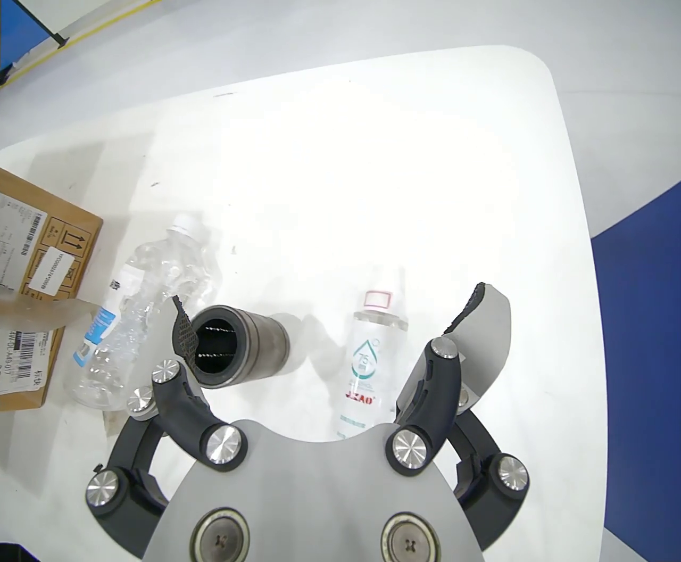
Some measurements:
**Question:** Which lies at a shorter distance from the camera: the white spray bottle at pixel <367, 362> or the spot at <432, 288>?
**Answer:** the white spray bottle at pixel <367, 362>

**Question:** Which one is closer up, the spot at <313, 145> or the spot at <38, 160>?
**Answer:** the spot at <313, 145>

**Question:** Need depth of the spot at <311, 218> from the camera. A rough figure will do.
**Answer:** 246 mm

